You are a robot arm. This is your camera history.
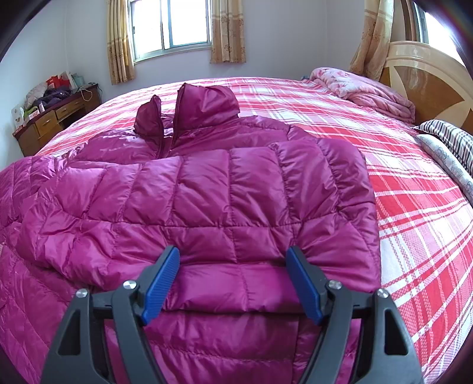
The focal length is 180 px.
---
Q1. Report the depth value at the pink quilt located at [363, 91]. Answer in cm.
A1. Its depth is about 52.2 cm.

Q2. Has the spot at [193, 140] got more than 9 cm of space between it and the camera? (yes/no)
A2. Yes

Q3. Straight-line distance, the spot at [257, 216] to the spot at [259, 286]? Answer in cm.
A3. Around 4.9 cm.

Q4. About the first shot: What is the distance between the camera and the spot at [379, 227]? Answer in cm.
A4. Its depth is about 13.2 cm.

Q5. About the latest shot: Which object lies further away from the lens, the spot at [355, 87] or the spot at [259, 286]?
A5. the spot at [355, 87]

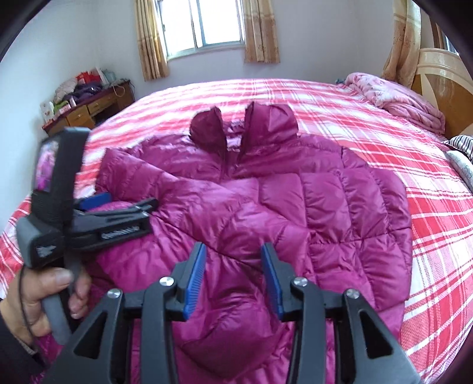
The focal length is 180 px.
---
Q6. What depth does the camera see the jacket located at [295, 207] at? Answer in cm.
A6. Approximately 15.7 cm.

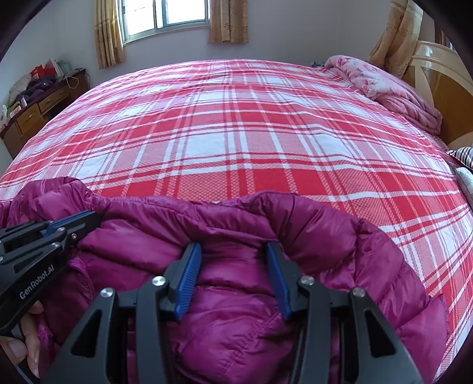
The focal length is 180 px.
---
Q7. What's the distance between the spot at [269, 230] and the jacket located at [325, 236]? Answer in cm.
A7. It comes to 3.6 cm.

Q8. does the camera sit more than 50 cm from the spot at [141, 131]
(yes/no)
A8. No

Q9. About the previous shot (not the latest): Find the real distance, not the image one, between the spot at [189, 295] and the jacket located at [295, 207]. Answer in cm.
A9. 12.1 cm

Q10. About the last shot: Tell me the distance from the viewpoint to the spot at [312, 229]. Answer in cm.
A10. Roughly 10.2 cm.

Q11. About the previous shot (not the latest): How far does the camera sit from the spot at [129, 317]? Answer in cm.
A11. About 6.1 cm.

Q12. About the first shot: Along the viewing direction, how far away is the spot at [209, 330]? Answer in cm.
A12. 7.8 cm or so.

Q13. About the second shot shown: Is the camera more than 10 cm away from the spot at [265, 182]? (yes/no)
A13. Yes

